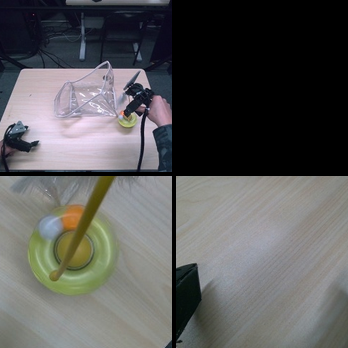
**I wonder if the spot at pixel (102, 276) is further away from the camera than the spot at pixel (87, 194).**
No.

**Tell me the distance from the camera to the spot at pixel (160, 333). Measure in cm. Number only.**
29.1

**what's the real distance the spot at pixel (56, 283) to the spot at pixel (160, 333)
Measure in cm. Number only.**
16.5

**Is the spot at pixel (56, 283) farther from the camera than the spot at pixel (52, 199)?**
No.

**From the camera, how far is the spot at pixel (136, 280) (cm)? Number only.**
27.7

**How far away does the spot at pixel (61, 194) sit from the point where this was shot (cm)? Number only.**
24.7

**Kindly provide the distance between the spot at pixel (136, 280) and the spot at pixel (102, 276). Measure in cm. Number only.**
7.4

